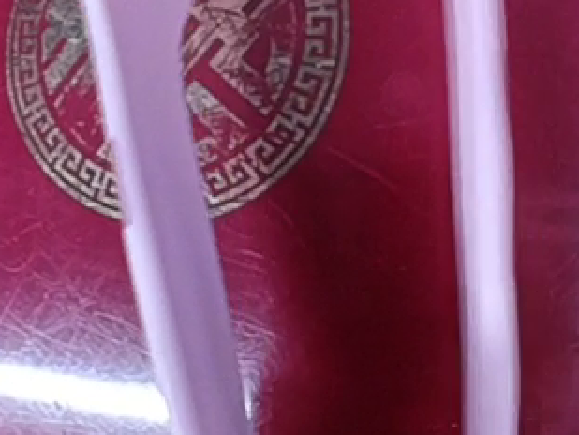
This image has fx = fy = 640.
From the lens, the surface at [79, 255] is about 12.1cm away.
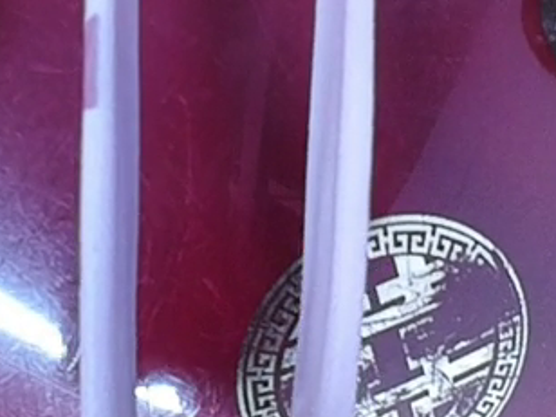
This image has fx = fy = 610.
From the lens, the surface at [181, 11] is about 11.0cm away.
